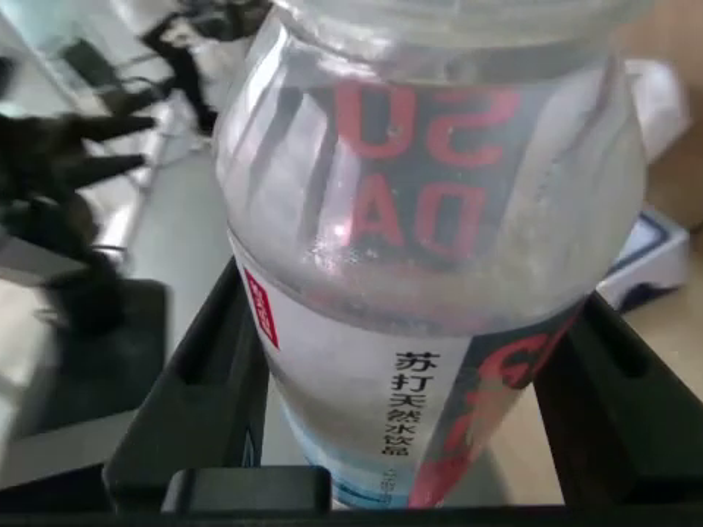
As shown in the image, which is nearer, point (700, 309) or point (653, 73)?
point (700, 309)

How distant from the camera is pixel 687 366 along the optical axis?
423mm

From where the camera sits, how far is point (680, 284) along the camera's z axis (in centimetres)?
46.7

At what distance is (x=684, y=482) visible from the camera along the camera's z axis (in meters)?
0.065

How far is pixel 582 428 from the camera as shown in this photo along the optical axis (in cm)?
8.4

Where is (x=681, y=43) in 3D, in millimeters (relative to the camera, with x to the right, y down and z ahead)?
(461, -308, 666)

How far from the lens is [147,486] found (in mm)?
66

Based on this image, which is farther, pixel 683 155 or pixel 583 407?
pixel 683 155

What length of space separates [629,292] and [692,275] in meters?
0.095

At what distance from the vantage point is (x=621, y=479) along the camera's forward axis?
7.0cm

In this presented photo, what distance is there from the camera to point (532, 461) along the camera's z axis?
411 millimetres

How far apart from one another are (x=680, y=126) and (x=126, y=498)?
2.130ft

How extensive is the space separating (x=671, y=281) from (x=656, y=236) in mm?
49

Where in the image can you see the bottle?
(431, 251)

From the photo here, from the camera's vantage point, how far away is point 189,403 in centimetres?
7.8

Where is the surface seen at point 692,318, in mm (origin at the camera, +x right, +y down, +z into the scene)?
(324, 52, 455)

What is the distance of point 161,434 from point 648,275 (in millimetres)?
481

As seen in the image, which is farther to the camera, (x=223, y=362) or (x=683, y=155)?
(x=683, y=155)
